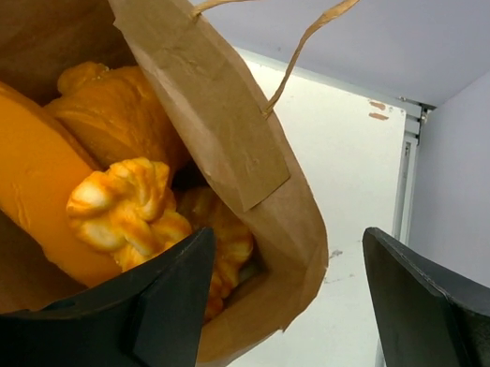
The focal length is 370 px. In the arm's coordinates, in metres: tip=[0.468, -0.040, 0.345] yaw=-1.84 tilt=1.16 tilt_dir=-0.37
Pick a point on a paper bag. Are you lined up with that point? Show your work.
Paper bag: pixel (54, 19)
Going straight down, the gripper lands at: (259, 244)
Offset right in the image ≈ -0.147 m
Offset up in the image ≈ 0.154 m
Image right, in the arm's axes = (cos(yaw), sin(yaw)) = (cos(-1.84), sin(-1.84)) = (-0.266, -0.964)
Image up, in the arm's axes = (-sin(yaw), cos(yaw)) = (0.964, -0.266)
Move = offset right × image right + offset up × image up = -0.147 × (-0.266, -0.964) + 0.154 × (0.964, -0.266) = (0.188, 0.101) m
New position = tip + move = (0.468, -0.040) + (0.188, 0.101) = (0.656, 0.061) m
Length of the move = √(0.188² + 0.101²) = 0.213 m
Lined up (within 0.02 m)? 0.213 ≥ 0.02, so no
